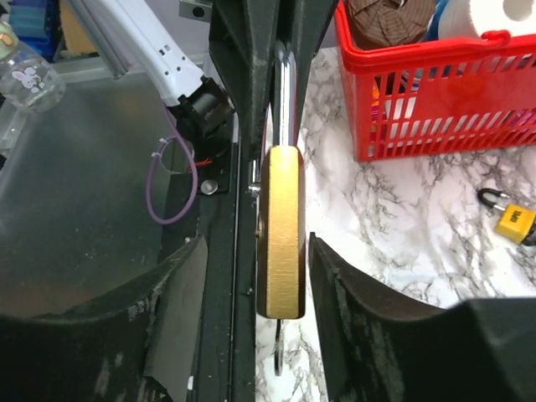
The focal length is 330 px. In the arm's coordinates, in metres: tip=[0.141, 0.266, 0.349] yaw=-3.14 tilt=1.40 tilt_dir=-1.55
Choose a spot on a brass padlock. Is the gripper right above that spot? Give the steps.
Brass padlock: at (280, 230)
Going straight down, the gripper lands at: (297, 343)
Offset right in the picture ~ 0.015 m, ignoring height (the point only appears left of the landing spot because of the viewpoint)
Offset up in the picture ~ -0.018 m, ignoring height (the point only appears above the landing spot because of the viewpoint)
Picture right, in the arm's axes = (cos(yaw), sin(yaw)) = (cos(-3.14), sin(-3.14)) = (-1.000, -0.002)
Picture up, in the arm's axes = (-sin(yaw), cos(yaw)) = (0.002, -1.000)
Move = offset right * picture right + offset up * picture up = 0.015 * (-1.000, -0.002) + (-0.018) * (0.002, -1.000) = (-0.015, 0.018) m
Target = tip + move = (0.141, 0.266) + (-0.015, 0.018) = (0.126, 0.284) m
Distance to move = sqrt((-0.015)**2 + 0.018**2) = 0.023 m
Lined up (within 0.02 m)? 0.023 >= 0.02, so no
